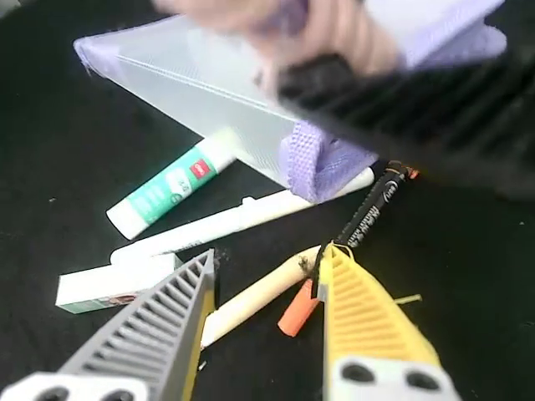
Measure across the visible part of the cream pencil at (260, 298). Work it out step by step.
Actual size ≈ 1.1 cm
Edge pixels: (252, 286), (265, 305)
Size in the image = √((265 - 252)² + (305 - 286)²) = 23 px
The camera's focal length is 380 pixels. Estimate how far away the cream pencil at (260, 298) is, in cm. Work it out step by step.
Distance = focal length · actual size / size in the image = 380 · 1.1 / 23 = 18.2 cm
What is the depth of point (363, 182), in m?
0.215
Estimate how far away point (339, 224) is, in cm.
21.0
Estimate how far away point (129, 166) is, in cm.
26.5
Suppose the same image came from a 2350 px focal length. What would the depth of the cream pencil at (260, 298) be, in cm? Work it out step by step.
Distance = focal length · actual size / size in the image = 2350 · 1.1 / 23 = 112.4 cm
